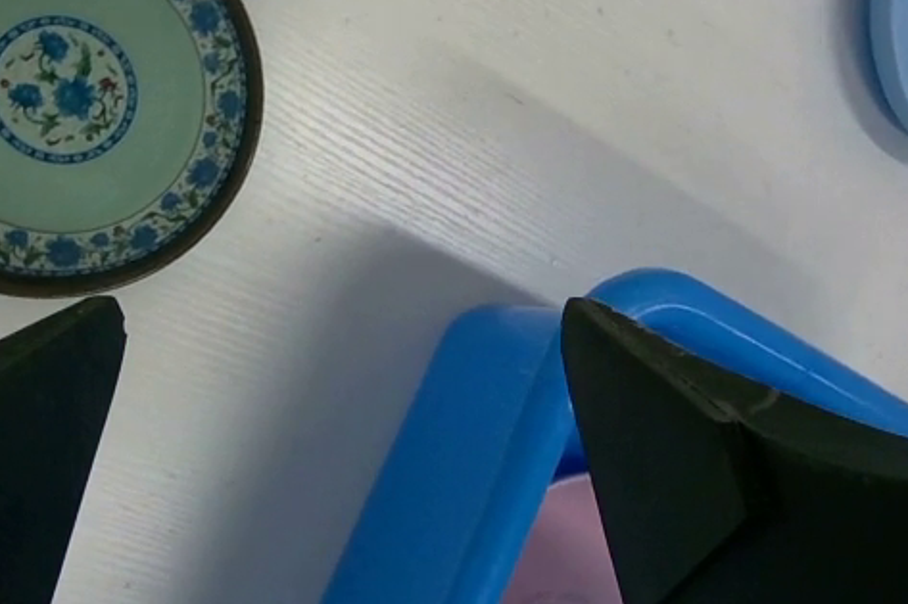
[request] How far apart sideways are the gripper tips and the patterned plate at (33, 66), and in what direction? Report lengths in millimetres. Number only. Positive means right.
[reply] -120
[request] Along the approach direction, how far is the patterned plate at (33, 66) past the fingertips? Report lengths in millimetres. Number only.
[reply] 136
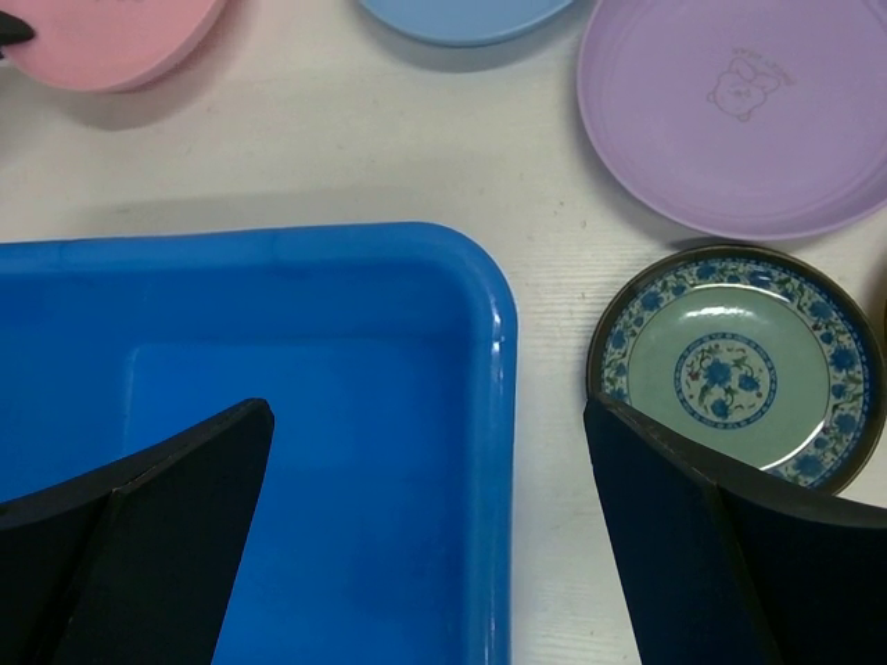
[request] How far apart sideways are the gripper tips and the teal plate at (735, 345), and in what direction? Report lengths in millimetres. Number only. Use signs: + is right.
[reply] +167
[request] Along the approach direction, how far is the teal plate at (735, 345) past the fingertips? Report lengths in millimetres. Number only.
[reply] 109
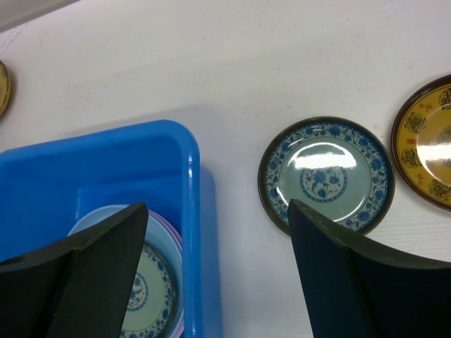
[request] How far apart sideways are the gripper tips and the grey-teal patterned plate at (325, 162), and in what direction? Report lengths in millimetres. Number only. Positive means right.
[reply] +123
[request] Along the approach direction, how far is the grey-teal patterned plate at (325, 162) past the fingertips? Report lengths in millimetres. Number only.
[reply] 140
